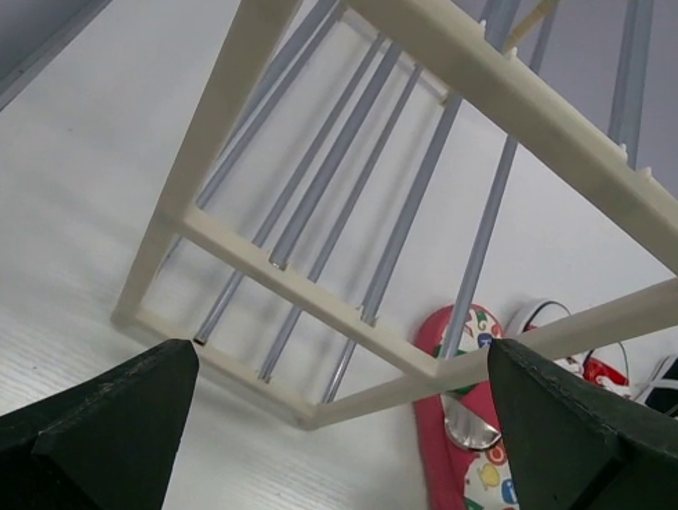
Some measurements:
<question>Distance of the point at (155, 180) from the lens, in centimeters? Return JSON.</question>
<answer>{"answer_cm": 46.6}</answer>
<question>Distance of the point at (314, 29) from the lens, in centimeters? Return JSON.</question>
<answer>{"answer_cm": 60.5}</answer>
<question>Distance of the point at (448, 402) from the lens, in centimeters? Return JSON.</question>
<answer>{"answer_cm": 46.7}</answer>
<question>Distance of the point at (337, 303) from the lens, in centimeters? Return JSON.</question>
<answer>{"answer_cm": 28.9}</answer>
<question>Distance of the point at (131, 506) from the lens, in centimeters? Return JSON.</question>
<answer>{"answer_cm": 10.9}</answer>
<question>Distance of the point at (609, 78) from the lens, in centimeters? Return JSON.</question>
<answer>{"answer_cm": 68.2}</answer>
